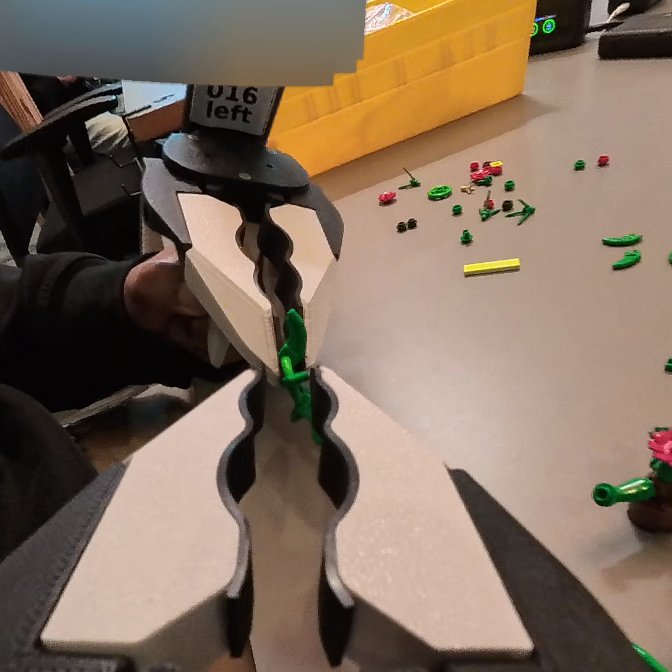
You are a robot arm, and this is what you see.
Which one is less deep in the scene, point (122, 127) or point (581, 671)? point (581, 671)
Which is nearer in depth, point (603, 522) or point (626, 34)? point (603, 522)
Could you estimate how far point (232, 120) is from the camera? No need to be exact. roughly 10 in
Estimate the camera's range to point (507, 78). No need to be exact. roughly 22 in
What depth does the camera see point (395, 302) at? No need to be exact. roughly 13 in
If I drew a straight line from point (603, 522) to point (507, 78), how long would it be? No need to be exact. roughly 20 in
